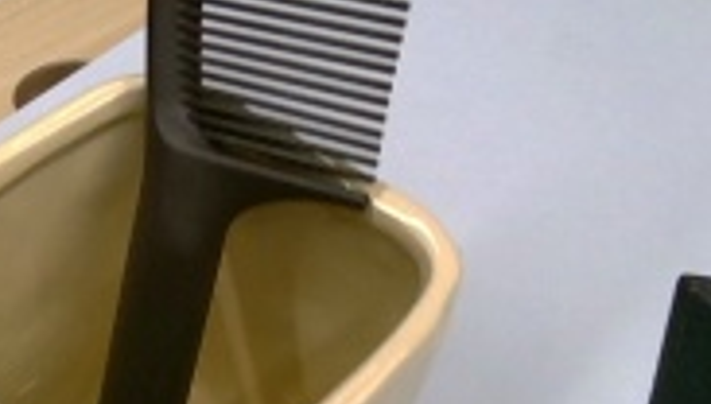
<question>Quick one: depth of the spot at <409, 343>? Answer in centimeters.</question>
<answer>13.4</answer>
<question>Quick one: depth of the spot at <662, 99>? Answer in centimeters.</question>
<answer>38.4</answer>
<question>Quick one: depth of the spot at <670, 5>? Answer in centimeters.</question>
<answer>43.6</answer>
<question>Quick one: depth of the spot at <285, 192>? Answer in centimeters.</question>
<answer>15.7</answer>
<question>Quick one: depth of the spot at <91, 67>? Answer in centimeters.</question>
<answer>34.6</answer>
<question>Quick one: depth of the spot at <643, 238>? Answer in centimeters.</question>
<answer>32.3</answer>
